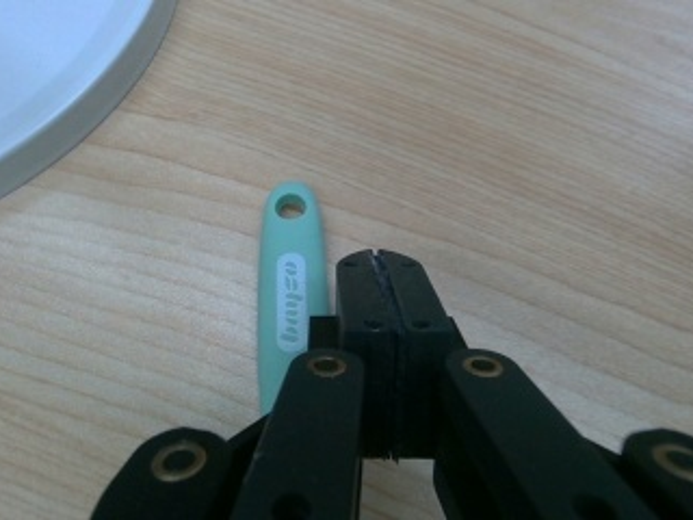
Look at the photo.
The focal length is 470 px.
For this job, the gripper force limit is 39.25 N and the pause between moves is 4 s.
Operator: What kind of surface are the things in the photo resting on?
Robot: A light wood-grain surface
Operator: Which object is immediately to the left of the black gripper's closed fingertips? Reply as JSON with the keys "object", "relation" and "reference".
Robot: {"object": "mint-green handle", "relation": "left of", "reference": "black gripper fingertips"}
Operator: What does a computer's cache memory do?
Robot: It keeps frequently used data close at hand so that the computer can get to it faster.
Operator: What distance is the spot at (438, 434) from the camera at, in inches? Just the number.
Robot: 3.0
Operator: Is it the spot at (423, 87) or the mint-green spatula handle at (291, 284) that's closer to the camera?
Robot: mint-green spatula handle at (291, 284)
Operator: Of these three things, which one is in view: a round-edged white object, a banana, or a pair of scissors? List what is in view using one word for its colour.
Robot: White
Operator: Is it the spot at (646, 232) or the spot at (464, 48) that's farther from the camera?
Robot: spot at (464, 48)
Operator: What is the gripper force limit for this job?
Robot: 39.25 N
